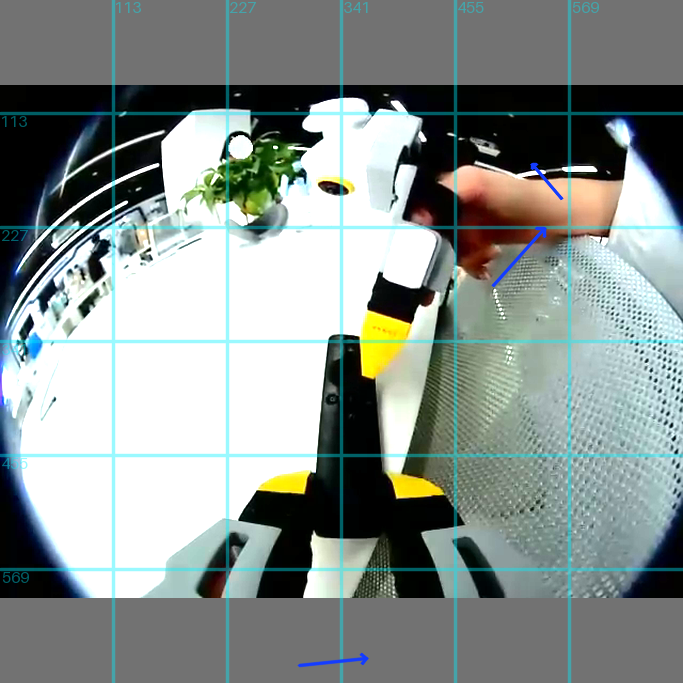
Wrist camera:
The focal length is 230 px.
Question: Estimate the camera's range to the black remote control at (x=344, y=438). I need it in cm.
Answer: 11.3 cm.

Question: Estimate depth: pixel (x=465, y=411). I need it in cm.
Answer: 15.2 cm.

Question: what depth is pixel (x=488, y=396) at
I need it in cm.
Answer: 14.3 cm.

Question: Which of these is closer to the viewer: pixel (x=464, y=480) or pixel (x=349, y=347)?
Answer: Pixel (x=464, y=480).

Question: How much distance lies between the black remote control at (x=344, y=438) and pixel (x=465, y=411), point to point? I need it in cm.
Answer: 9.7 cm.

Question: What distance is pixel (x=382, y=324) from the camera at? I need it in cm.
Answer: 13.4 cm.

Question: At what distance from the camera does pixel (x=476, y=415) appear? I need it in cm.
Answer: 14.3 cm.

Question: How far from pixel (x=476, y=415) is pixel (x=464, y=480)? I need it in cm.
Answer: 4.8 cm.

